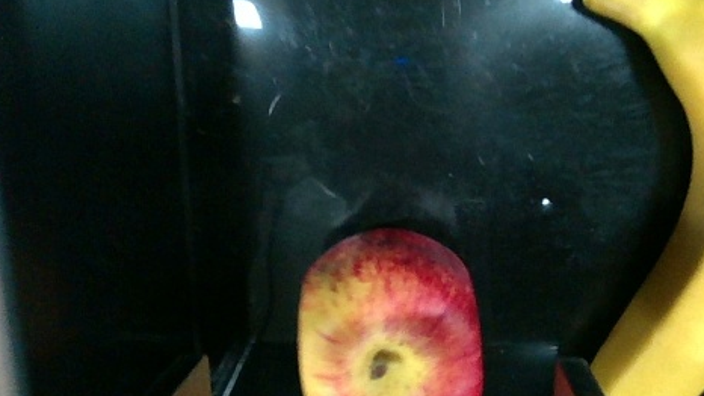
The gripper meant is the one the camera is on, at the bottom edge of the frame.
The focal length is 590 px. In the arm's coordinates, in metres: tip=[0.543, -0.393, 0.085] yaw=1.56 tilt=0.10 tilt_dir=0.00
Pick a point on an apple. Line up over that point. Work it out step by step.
Apple: pixel (392, 336)
Where the gripper would land: (386, 347)
Error right in the image ≈ 0.002 m
Error up in the image ≈ 0.004 m
Image right, in the arm's axes = (cos(yaw), sin(yaw)) = (cos(1.56), sin(1.56)) = (0.011, 1.000)
Image up, in the arm's axes = (-sin(yaw), cos(yaw)) = (-1.000, 0.011)
Move = error right · image right + error up · image up = 0.002 · (0.011, 1.000) + 0.004 · (-1.000, 0.011) = (-0.004, 0.002) m
New position = tip + move = (0.543, -0.393) + (-0.004, 0.002) = (0.539, -0.391) m
Distance to move = √((-0.004)² + 0.002²) = 0.004 m
Lined up before the move (within 0.02 m)? 0.004 < 0.02, so yes
